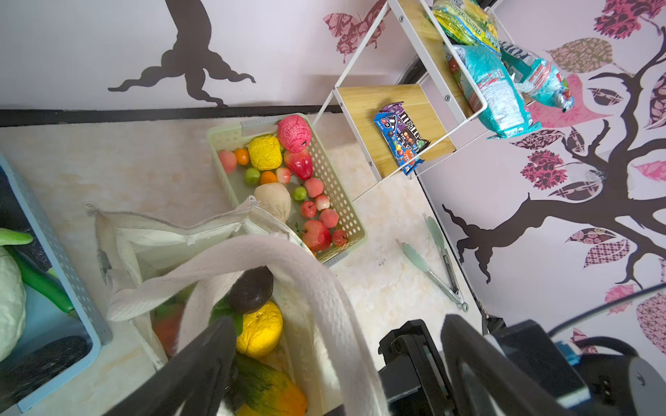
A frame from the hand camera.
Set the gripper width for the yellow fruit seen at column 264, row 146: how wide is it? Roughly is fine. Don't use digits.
Six centimetres

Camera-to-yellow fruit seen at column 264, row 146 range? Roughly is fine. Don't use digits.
Forty-six centimetres

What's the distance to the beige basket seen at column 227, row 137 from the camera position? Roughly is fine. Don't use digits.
Forty-three centimetres

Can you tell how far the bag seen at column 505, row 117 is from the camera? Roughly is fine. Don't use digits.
Twenty-nine centimetres

